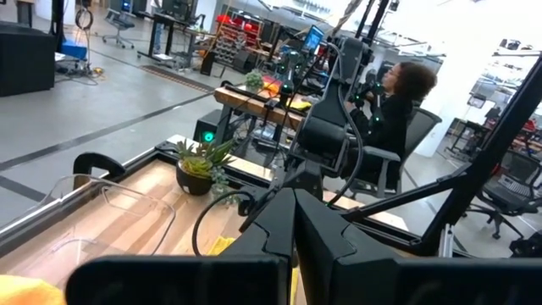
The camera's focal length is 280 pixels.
**Please report the distance between the lens and the spot at (215, 53).
A) 267 centimetres B) 496 centimetres**
B) 496 centimetres

**how about the spot at (267, 24), is it farther than 890 centimetres from the camera
A) No B) Yes**
A) No

**Checking: how far is the spot at (248, 29) from my camera right now?
A) 465 centimetres B) 308 centimetres C) 704 centimetres**
A) 465 centimetres

**Depth reading at the spot at (441, 28)?
A) 274 centimetres B) 417 centimetres C) 633 centimetres**
B) 417 centimetres

**700 centimetres: is the spot at (93, 45) farther than that from the camera?
A) No B) Yes**
A) No

**Would you say the spot at (135, 39) sits under 1000 centimetres away from the camera?
A) No B) Yes**
B) Yes

**Checking: how far is the spot at (174, 38) from the spot at (135, 39)?
A) 204 centimetres B) 51 centimetres C) 129 centimetres D) 81 centimetres**
D) 81 centimetres

**In this picture, how far from the camera is the spot at (174, 38)?
A) 970 centimetres B) 523 centimetres**
B) 523 centimetres

